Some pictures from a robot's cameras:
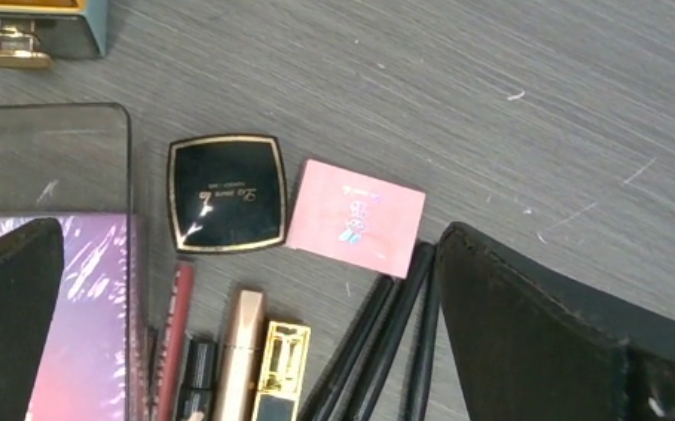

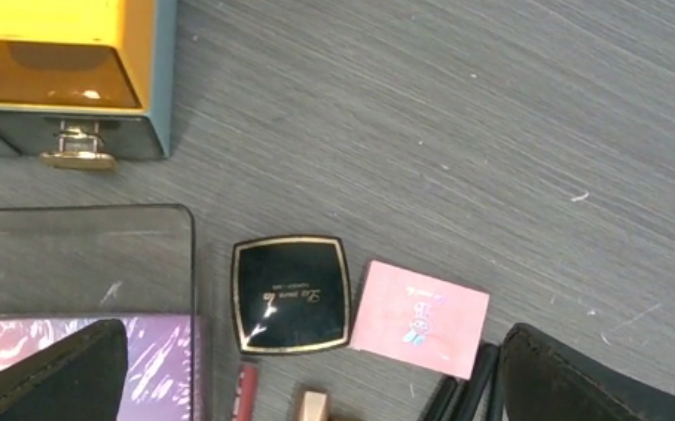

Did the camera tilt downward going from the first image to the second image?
No.
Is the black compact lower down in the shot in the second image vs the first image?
Yes.
